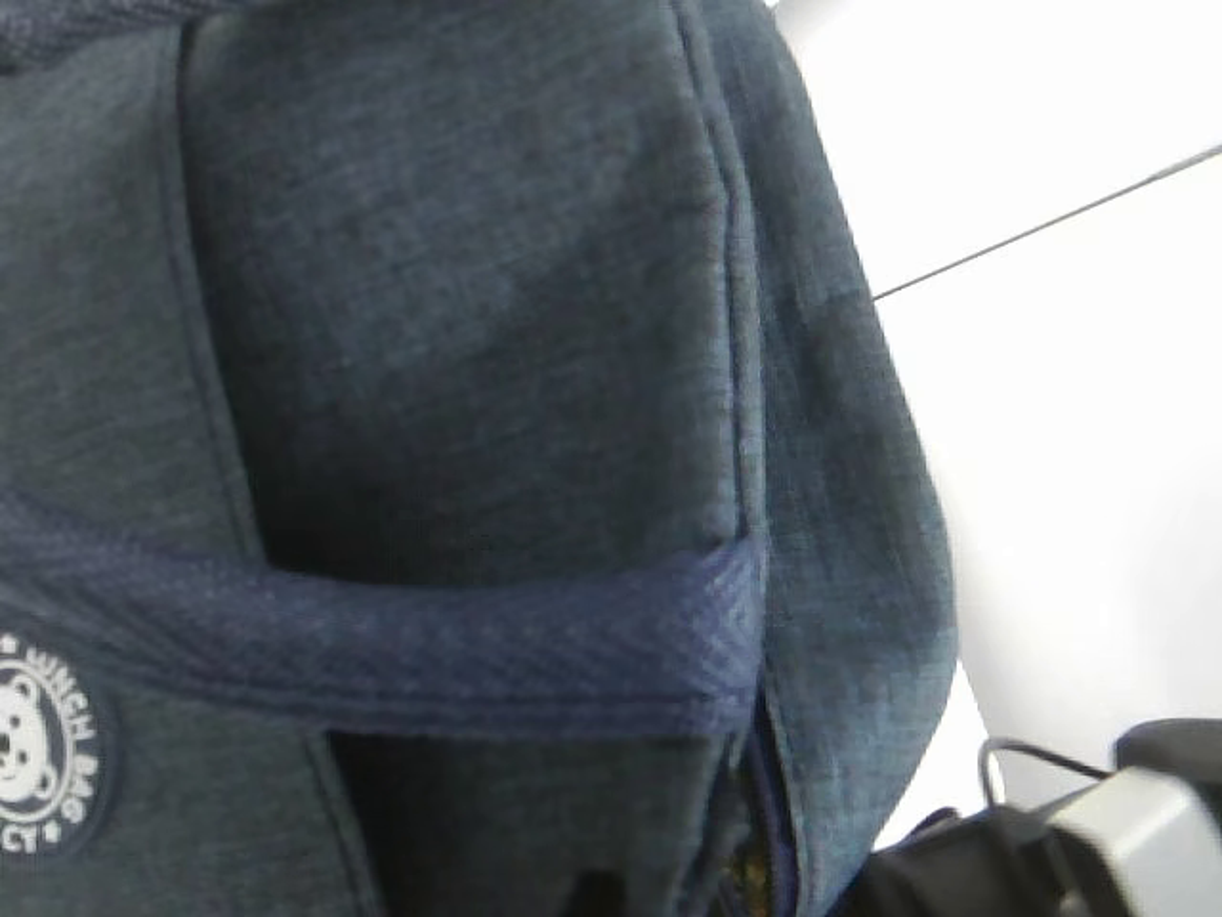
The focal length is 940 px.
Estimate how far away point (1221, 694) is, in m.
0.670
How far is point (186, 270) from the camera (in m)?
0.135
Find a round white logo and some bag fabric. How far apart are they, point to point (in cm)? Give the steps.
Round white logo: at (52, 763), depth: about 14.2 cm
Bag fabric: at (472, 543), depth: about 13.0 cm
Difference across the image: about 7.3 cm
Depth difference = 14.2 - 13.0 = 1.2 cm
Total distance = sqrt(difference across the image^2 + depth difference^2) = sqrt(7.3^2 + 1.2^2) = 7.4 cm
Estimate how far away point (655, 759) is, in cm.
11.9
